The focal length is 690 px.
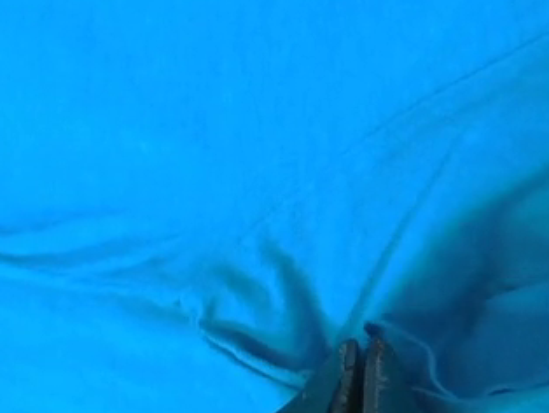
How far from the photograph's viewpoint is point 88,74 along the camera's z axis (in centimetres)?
20.7

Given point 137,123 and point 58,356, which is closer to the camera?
point 137,123

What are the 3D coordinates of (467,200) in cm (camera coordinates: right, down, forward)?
(4.6, -0.2, 15.9)

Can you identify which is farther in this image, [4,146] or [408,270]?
[4,146]

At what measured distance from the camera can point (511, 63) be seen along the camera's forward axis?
0.152m

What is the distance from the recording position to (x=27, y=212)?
0.232 meters

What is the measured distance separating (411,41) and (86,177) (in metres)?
0.107

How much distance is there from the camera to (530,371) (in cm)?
15.4

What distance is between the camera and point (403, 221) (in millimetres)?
172

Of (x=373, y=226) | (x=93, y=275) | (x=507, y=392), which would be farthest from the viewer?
(x=93, y=275)

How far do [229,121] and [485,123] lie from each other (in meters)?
0.069

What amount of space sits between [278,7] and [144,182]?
0.066 m

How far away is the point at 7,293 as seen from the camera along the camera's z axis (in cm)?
24.7

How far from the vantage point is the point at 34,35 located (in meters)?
0.212

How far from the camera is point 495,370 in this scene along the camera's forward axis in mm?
158

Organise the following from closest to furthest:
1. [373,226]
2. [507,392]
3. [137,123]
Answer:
[507,392] → [373,226] → [137,123]

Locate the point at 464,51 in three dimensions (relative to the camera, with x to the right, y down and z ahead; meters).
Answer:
(0.044, -0.036, 0.158)

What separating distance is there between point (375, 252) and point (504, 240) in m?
0.035

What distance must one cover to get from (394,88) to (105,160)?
90mm

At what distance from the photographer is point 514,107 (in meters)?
0.152

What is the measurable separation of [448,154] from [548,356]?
0.054 metres

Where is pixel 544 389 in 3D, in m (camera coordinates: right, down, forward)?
(0.064, 0.043, 0.154)

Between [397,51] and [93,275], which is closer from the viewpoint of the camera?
[397,51]
